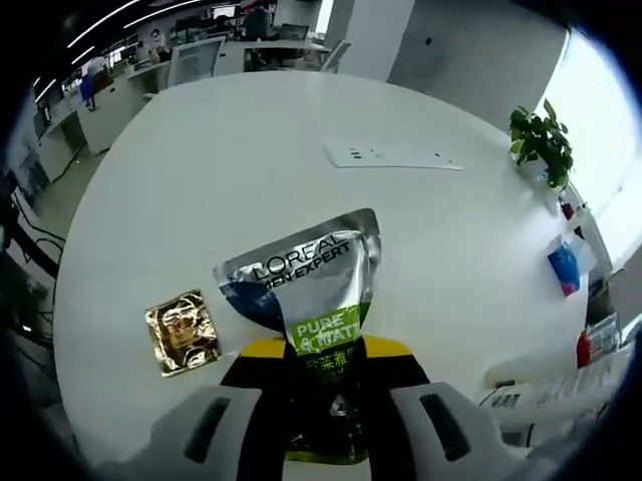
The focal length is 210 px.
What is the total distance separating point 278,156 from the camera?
26.8 cm

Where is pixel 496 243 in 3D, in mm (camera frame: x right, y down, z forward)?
(276, 5, 260)

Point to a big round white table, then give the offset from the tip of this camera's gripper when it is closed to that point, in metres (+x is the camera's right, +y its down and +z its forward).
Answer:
(251, 160), offset (-0.095, -0.155, 0.132)

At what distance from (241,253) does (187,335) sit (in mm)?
90

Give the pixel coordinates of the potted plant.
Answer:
[539, 146]

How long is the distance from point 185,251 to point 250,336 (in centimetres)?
10.4

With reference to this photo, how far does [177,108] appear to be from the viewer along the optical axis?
344 mm

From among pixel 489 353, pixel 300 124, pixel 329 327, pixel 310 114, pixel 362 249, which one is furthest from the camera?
pixel 310 114

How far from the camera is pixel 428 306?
0.185m

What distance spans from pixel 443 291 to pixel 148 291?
0.977 ft

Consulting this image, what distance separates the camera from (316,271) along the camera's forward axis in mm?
118

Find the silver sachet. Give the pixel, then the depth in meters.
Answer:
(306, 286), 0.113 meters

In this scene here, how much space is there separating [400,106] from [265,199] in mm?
544

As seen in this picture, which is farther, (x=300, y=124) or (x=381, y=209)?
(x=300, y=124)

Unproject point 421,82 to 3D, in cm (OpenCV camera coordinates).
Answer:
(136.6, -222.0, 214.2)

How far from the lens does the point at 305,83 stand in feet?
1.610

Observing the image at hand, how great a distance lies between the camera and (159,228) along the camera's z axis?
0.180m

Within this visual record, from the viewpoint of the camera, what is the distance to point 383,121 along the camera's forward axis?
405mm

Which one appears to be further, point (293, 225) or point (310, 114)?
point (310, 114)

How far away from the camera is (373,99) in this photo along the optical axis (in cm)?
49.4

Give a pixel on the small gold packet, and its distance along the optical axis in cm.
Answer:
[183, 329], 13.4 cm
